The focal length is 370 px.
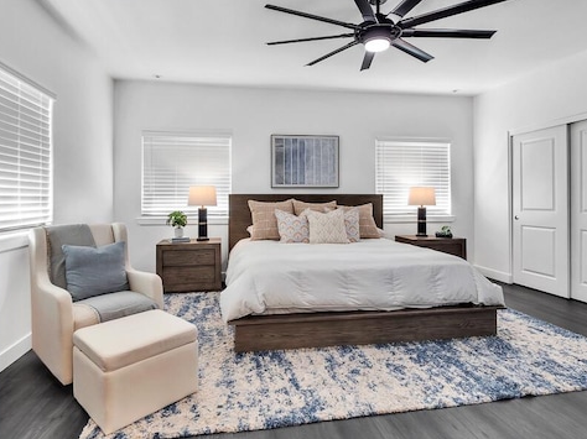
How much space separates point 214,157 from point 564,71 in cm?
423

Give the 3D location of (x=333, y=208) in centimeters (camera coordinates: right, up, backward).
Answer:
(51, 15, -469)

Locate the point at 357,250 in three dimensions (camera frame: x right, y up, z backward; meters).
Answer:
(0.59, -0.28, -3.44)

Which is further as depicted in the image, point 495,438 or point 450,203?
point 450,203

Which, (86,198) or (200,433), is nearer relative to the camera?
(200,433)

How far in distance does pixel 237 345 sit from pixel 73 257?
4.22ft

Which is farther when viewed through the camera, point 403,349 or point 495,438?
point 403,349

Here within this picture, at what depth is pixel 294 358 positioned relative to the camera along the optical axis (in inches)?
102

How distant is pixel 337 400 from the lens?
81.7 inches

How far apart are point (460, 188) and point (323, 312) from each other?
3.73 meters

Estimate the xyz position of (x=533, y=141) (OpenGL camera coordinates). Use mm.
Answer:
(2953, 970, -4526)

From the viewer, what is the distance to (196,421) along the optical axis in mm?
1865

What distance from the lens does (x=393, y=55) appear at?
3813mm

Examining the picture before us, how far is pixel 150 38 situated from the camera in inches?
134

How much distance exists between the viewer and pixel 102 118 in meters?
4.21

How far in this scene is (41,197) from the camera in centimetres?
298

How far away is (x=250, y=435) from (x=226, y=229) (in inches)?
132

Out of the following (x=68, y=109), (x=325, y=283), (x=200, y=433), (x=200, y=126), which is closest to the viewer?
(x=200, y=433)

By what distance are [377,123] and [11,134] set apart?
14.0ft

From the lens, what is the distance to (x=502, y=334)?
304 centimetres

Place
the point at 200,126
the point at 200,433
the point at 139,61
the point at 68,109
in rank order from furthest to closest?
the point at 200,126
the point at 139,61
the point at 68,109
the point at 200,433

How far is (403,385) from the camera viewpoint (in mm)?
2241

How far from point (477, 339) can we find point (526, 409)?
3.13ft
